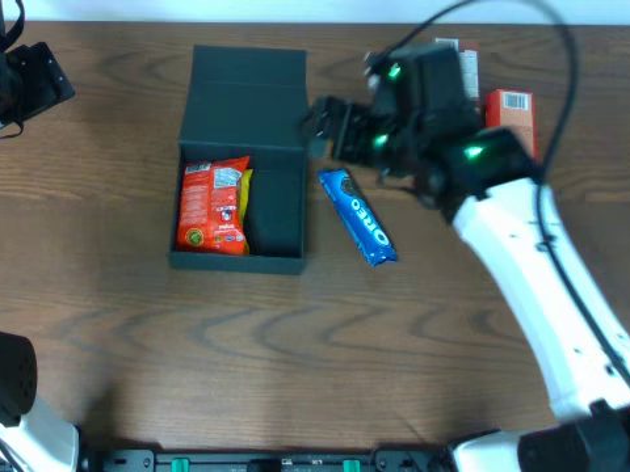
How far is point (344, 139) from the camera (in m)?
0.634
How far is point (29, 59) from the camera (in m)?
0.644
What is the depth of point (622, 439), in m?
0.386
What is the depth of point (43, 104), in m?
0.652
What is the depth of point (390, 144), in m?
0.596
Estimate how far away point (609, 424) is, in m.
0.390
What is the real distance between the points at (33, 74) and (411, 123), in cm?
40.1
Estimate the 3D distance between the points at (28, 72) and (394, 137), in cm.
39.3
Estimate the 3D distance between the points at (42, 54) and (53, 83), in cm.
3.5
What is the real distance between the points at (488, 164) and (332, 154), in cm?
19.1
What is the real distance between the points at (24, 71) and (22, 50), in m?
0.022
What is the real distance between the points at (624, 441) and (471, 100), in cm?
29.4
